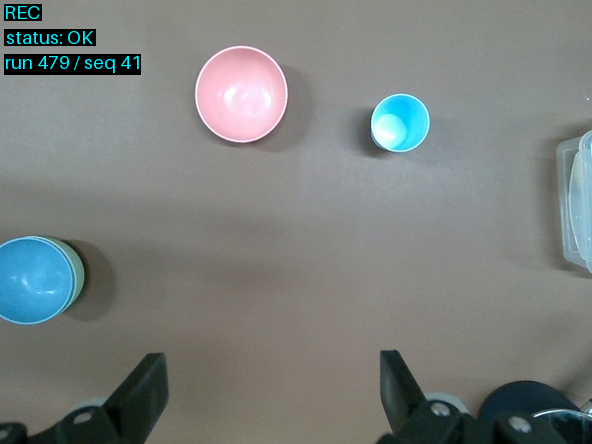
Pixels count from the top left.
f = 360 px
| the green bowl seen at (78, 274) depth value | 22.7 in |
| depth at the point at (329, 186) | 22.7 in |
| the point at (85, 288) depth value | 24.6 in |
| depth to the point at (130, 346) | 24.8 in |
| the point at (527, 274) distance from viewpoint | 22.3 in |
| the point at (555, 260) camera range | 22.0 in |
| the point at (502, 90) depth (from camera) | 21.3 in |
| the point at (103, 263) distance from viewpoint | 24.4 in |
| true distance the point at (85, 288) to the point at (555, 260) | 30.6 in |
